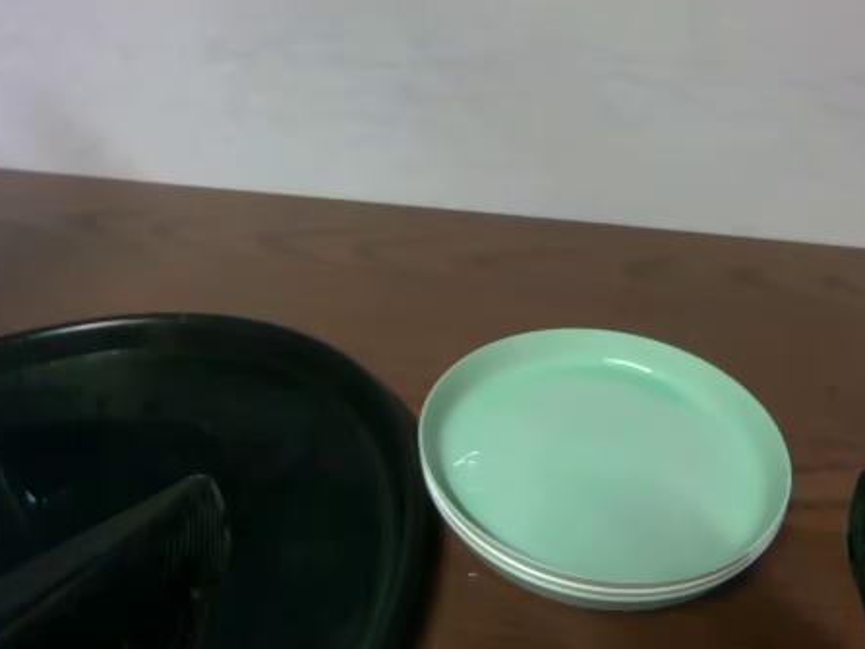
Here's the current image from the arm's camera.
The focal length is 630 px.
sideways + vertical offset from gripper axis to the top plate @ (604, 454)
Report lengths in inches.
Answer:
right by 1.6in and down by 5.7in
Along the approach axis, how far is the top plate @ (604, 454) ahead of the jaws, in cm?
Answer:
approx. 20.0cm
